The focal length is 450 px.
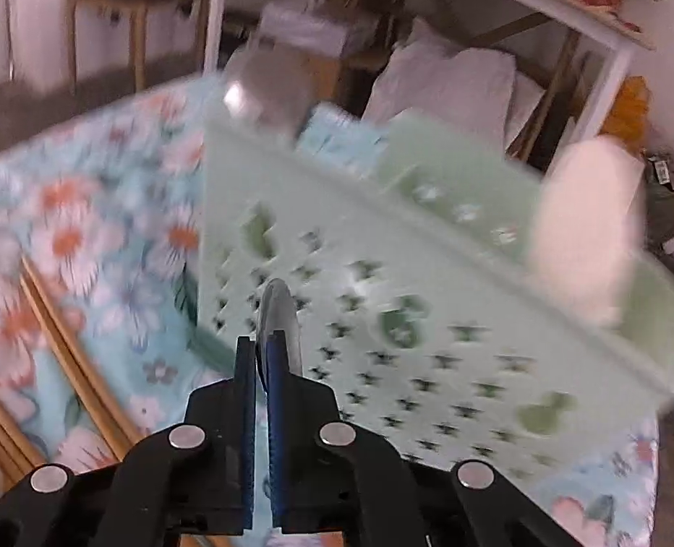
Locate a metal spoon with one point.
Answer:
(283, 320)

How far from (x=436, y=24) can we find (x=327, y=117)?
1565 mm

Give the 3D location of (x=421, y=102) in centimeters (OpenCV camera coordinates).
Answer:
(29.3, -55.0, 137.5)

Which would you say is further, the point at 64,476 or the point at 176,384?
the point at 176,384

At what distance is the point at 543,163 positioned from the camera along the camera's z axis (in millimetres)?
1573

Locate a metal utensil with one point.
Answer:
(269, 89)

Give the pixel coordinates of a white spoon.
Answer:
(586, 234)

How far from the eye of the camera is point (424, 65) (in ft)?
4.26

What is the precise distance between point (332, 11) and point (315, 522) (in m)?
1.53

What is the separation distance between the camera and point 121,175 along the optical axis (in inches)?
11.61

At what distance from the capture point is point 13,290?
0.21 m

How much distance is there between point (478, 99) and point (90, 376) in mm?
1452

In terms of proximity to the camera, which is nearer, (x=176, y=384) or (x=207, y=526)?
(x=207, y=526)

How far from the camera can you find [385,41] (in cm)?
146.0

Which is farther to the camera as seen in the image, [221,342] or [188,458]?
[221,342]

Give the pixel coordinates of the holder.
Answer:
[406, 285]

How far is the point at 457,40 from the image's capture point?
1.51m

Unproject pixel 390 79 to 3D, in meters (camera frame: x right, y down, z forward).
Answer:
(0.188, -0.604, 1.308)

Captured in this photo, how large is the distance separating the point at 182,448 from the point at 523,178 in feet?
0.58

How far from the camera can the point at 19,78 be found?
1310 millimetres

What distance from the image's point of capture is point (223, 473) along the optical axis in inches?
2.76
